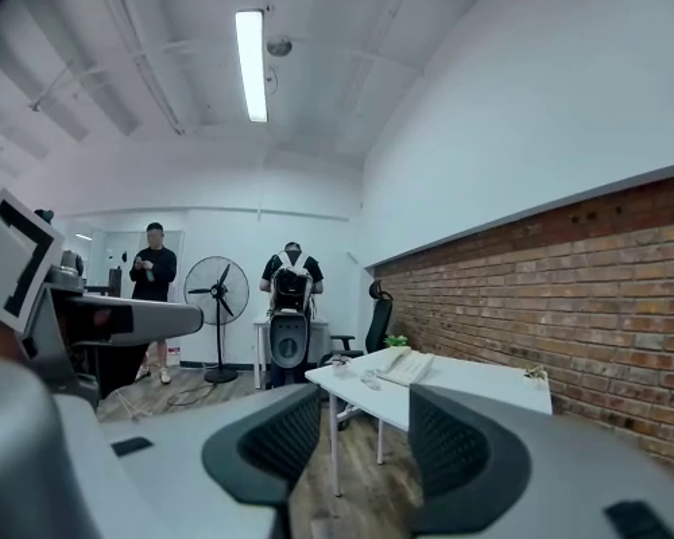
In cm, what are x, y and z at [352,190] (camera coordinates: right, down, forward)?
(21.5, -117.9, 295.6)

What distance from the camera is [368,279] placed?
273.5cm

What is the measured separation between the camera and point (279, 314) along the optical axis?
1599mm

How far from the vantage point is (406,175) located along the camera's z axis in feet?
5.501

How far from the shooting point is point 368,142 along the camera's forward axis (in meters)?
2.572

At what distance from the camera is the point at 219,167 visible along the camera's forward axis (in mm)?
2627

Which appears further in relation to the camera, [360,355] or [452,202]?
[360,355]

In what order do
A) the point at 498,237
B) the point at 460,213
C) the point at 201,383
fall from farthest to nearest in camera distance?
the point at 201,383
the point at 460,213
the point at 498,237

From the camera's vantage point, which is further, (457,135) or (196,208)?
(196,208)

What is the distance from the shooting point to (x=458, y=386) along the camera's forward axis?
21.09 inches

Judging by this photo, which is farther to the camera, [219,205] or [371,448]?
[219,205]

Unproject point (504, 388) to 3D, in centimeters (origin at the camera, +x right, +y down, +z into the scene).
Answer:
(52.4, 37.4, 45.1)

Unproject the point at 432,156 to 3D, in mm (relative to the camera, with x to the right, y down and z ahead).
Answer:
(665, -833, 1294)

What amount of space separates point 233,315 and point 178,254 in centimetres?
123.3

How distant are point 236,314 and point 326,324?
3.406 feet

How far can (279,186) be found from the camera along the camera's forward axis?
276.3 cm

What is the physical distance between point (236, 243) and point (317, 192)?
130.3 cm

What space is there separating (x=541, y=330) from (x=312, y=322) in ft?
6.282

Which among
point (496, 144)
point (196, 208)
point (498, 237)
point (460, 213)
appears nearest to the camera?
point (496, 144)

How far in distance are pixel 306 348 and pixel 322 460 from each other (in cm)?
88.7

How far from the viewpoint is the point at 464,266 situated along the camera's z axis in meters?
1.128

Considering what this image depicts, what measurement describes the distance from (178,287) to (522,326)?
3.413 meters

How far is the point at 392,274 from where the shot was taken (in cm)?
214.8
